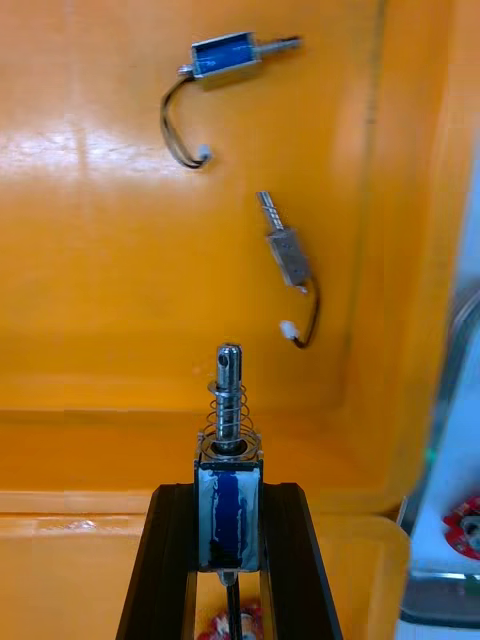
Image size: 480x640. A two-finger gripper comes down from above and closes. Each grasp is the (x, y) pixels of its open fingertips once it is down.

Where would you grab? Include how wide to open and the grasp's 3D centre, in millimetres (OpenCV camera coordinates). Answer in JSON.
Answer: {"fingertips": [[232, 14], [249, 99]], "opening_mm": 38, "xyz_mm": [5, -124, 191]}

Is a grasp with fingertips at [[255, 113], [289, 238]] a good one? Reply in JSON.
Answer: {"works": false, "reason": "finger_hits_object"}

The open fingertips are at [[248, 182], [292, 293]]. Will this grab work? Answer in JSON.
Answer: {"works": true}

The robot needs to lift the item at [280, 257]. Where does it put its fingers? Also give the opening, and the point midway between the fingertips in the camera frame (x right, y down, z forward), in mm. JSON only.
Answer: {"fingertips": [[250, 249], [310, 221]], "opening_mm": 36, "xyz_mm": [27, -41, 217]}

